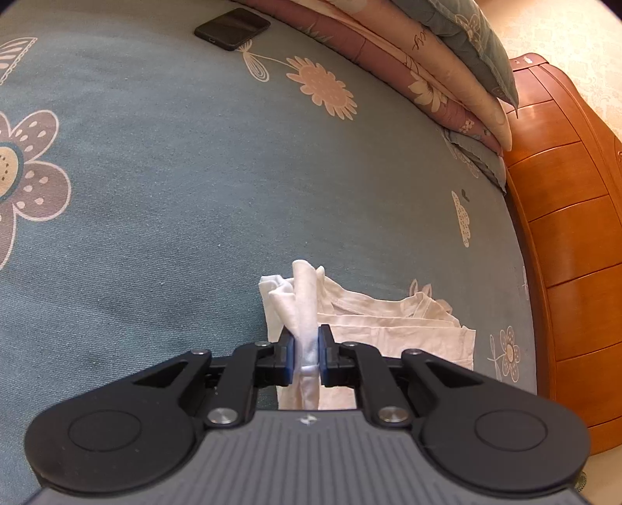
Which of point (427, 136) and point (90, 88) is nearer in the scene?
point (90, 88)

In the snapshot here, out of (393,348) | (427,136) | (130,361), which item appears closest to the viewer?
(130,361)

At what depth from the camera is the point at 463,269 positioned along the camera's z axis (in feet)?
1.601

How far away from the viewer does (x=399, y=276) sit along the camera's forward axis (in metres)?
0.363

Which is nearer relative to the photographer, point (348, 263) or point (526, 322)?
point (348, 263)

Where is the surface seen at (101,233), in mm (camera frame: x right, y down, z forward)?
(-155, -21, 177)

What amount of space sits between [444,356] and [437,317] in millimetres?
57

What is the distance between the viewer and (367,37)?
479mm

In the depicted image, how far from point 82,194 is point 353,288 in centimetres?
27.7

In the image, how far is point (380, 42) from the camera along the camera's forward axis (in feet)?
1.613

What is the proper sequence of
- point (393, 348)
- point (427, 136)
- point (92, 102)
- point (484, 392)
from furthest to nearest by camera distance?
point (427, 136) > point (393, 348) > point (92, 102) > point (484, 392)

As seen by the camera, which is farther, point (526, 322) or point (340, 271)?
point (526, 322)

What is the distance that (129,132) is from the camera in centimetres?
20.8

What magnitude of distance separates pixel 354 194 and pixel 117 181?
272 mm

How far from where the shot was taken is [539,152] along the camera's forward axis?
81.2 centimetres

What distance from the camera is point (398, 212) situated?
0.408m

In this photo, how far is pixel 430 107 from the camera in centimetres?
65.5

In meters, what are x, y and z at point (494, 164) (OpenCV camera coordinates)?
(0.666, -0.347, 0.831)

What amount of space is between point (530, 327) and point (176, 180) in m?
0.994

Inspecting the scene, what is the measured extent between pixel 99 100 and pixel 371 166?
0.367 metres

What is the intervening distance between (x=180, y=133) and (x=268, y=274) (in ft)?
0.532

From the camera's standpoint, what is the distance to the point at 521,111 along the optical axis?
2.909 ft

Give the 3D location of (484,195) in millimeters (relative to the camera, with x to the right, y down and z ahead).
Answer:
(540, -203, 748)
